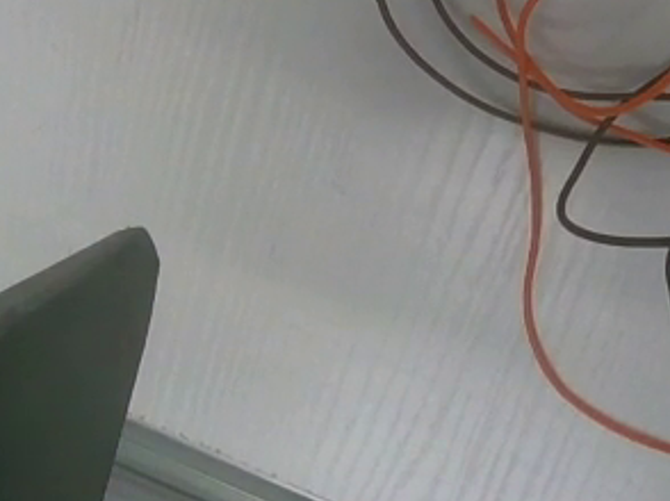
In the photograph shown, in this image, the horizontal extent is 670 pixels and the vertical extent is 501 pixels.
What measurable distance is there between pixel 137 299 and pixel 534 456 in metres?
0.131

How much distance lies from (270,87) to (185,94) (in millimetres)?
24

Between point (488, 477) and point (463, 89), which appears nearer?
point (463, 89)

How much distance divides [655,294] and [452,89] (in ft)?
0.228

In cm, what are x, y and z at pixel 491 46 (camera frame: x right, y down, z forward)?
(3.6, -4.7, 20.1)

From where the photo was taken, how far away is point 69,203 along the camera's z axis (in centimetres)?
25.5

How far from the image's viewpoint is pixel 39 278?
12.5 cm

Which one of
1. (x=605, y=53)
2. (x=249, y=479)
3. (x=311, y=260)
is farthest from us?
(x=249, y=479)

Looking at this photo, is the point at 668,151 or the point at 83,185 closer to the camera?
the point at 668,151

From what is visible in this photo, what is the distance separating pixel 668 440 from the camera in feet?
0.735

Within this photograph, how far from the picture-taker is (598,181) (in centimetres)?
20.4

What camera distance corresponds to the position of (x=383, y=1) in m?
0.204

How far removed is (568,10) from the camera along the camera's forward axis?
192mm

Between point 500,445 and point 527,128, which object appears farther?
point 500,445

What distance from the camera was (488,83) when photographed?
8.03 inches

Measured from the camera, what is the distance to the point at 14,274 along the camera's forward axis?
0.270 meters

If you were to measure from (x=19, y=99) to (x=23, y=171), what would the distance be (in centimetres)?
2.1

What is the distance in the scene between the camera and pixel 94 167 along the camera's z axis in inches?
9.73

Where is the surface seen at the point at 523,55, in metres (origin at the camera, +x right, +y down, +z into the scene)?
(0.042, -0.043, 0.192)

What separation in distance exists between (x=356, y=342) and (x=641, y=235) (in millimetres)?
81

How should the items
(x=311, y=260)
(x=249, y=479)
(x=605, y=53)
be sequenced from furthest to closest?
(x=249, y=479)
(x=311, y=260)
(x=605, y=53)

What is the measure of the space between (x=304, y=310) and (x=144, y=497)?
0.091 m

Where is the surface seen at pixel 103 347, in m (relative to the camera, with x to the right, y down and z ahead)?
(-0.033, 0.014, 0.134)
